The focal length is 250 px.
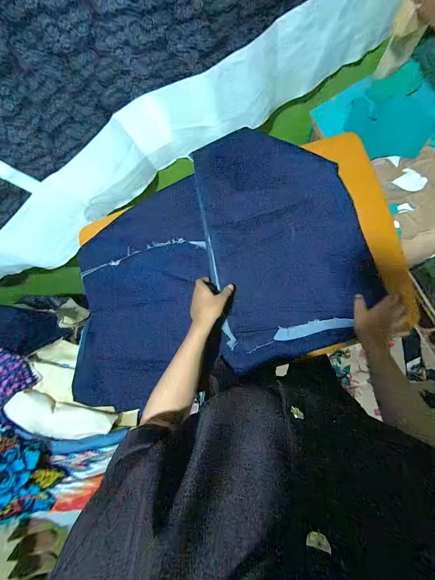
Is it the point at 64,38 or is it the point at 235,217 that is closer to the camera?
the point at 64,38

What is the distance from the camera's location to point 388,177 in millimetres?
632

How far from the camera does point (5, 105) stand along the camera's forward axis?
0.386 m

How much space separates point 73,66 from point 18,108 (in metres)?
0.112

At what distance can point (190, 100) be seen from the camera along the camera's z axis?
572 millimetres

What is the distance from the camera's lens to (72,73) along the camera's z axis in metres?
0.411

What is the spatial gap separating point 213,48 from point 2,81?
1.164ft

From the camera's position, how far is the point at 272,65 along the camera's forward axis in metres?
0.554

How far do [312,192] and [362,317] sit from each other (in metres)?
0.292

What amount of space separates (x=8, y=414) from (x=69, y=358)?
7.34 inches

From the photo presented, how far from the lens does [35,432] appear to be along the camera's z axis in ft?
2.146

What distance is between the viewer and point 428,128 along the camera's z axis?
0.664 metres

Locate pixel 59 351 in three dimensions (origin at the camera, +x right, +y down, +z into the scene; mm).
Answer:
(-493, 191, 773)

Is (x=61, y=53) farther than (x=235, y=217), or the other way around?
(x=235, y=217)

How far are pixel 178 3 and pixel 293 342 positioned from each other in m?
0.629

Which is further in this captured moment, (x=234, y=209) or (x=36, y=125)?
(x=234, y=209)

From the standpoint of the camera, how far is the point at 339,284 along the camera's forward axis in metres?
0.542

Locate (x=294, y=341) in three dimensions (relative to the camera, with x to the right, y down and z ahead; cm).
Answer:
(17.3, 11.7, 56.0)

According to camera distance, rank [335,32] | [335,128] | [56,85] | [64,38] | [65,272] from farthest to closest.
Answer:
1. [65,272]
2. [335,128]
3. [335,32]
4. [56,85]
5. [64,38]

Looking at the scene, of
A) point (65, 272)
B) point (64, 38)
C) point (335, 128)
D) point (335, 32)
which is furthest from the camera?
point (65, 272)

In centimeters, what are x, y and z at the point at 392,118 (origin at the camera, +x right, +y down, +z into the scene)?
(48.2, -47.4, 68.3)

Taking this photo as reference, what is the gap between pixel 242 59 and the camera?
1.680ft
